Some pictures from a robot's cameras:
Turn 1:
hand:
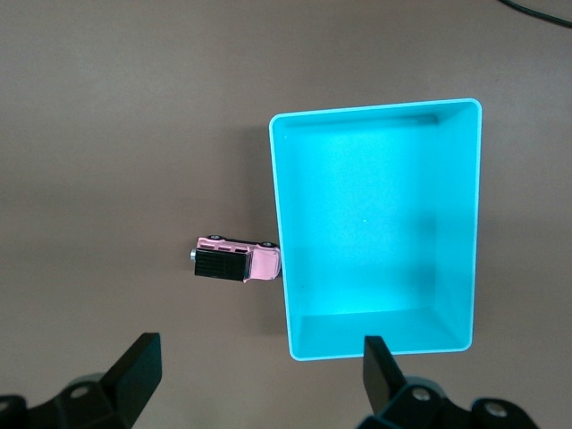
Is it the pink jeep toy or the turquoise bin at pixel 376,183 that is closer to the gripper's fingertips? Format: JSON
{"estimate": "pink jeep toy"}
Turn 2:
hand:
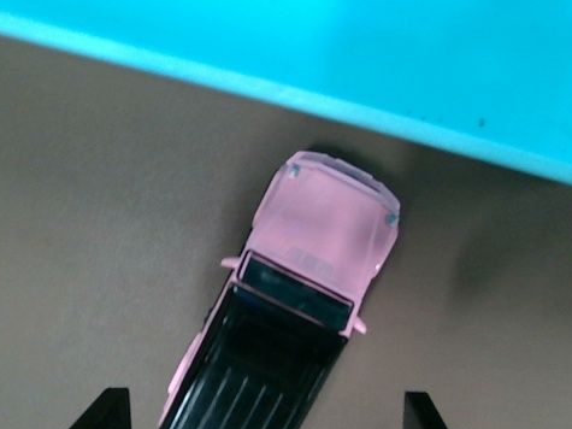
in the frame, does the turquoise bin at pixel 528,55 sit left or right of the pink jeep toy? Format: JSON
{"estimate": "right"}
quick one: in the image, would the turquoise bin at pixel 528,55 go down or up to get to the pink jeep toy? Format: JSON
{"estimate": "down"}
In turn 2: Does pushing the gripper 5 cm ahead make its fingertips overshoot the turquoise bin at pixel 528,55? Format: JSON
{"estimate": true}
